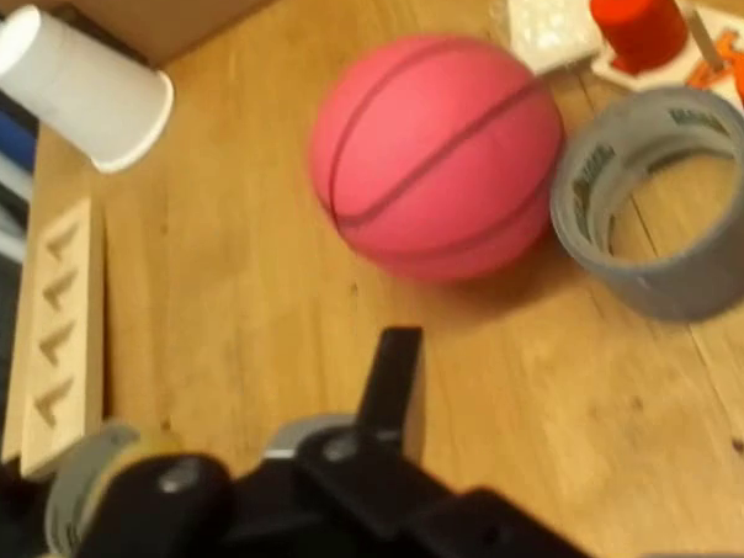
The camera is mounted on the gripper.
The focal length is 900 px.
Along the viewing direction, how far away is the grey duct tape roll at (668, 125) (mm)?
406 mm
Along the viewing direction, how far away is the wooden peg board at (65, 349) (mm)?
587 mm
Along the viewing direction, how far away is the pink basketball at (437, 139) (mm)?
366 mm
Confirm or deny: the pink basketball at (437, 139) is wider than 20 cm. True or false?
False
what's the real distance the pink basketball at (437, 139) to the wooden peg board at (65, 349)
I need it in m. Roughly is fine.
0.36 m
